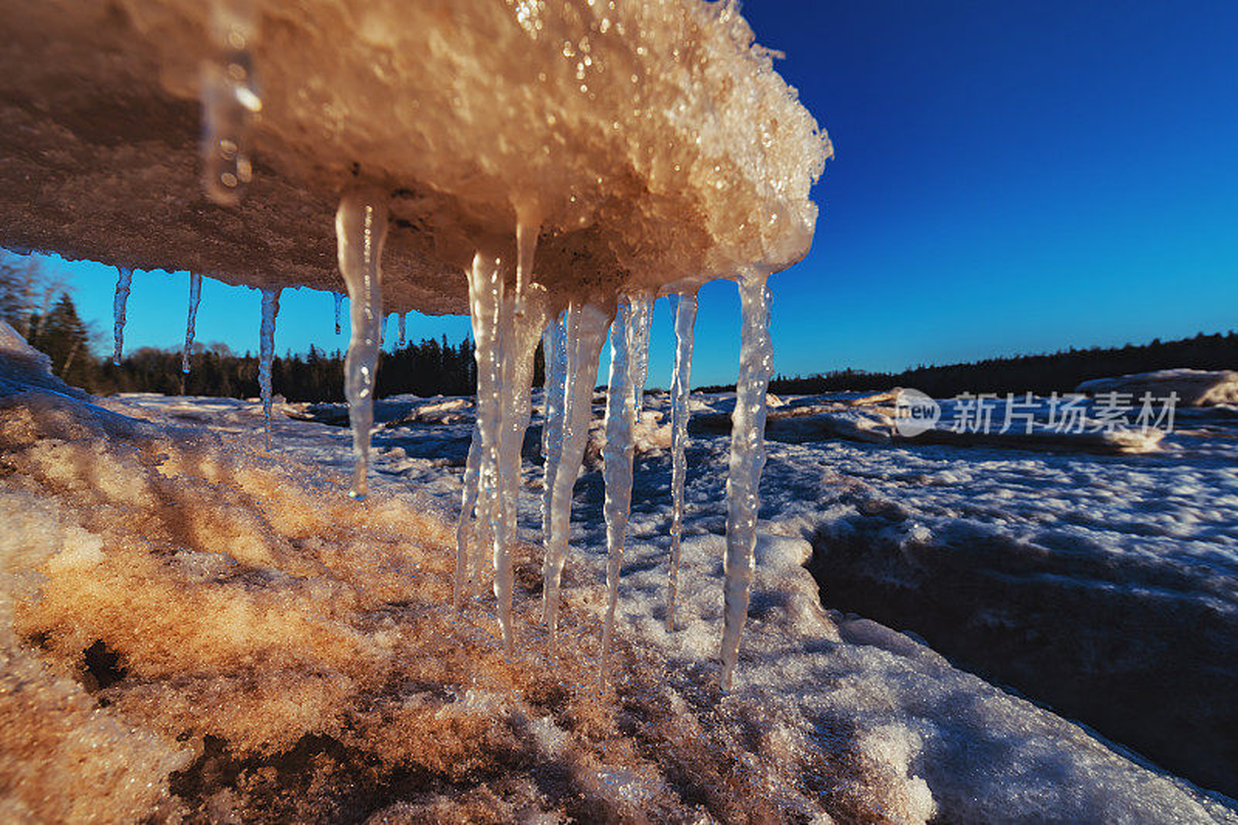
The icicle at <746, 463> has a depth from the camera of 30.3 centimetres.
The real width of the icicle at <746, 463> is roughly 1.6 centimetres.
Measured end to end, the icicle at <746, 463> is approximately 22.0 centimetres.
